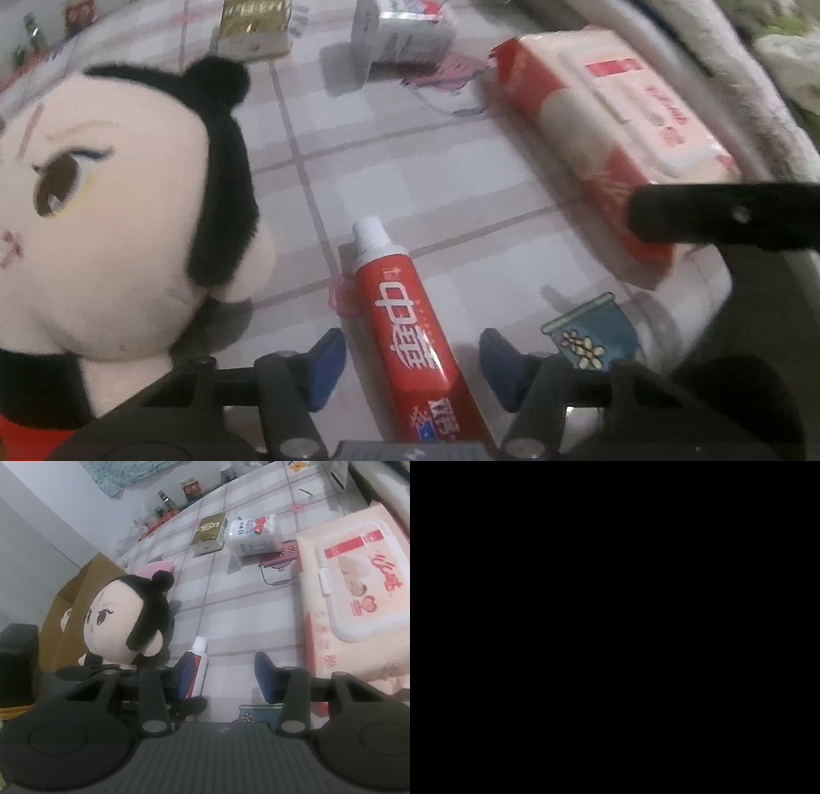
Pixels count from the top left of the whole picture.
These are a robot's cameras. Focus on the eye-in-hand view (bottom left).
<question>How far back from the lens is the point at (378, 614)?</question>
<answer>0.140 metres.</answer>
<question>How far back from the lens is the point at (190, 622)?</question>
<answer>0.355 metres.</answer>
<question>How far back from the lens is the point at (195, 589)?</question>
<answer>0.382 metres.</answer>
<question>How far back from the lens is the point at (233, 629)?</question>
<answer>0.301 metres.</answer>
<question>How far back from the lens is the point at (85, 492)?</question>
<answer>1.399 metres.</answer>
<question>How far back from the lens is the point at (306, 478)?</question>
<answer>0.335 metres.</answer>
